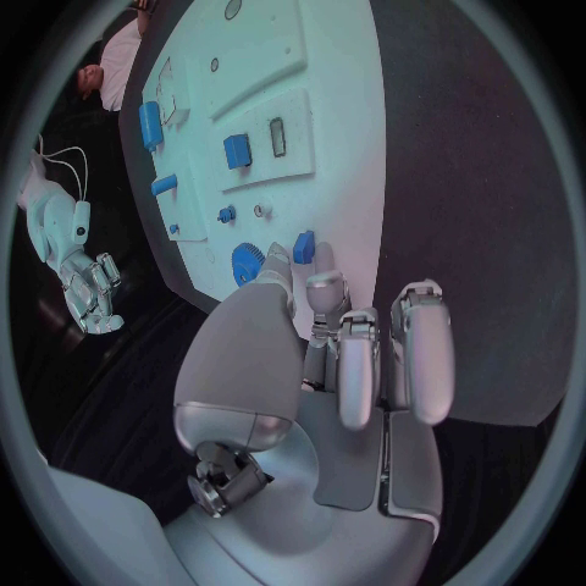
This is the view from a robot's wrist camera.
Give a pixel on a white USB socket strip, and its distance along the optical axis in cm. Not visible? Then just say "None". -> None
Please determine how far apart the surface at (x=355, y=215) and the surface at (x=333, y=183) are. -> From the surface at (x=355, y=215) to the surface at (x=333, y=183) it is 2.7 cm.
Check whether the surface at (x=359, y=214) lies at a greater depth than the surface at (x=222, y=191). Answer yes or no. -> no
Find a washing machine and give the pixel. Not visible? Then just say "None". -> None
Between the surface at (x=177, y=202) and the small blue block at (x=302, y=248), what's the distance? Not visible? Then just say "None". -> The estimated distance from the small blue block at (x=302, y=248) to the surface at (x=177, y=202) is 23.3 cm.
